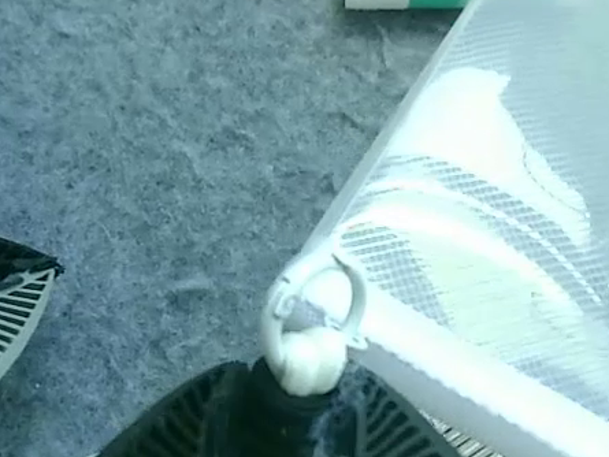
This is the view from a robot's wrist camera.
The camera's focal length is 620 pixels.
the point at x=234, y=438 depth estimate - 11.2 cm
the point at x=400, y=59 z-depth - 21.6 cm
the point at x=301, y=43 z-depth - 22.0 cm
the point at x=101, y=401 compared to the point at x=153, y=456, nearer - the point at x=153, y=456
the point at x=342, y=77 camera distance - 21.6 cm
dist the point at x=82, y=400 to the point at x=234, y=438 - 10.1 cm
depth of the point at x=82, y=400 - 19.4 cm
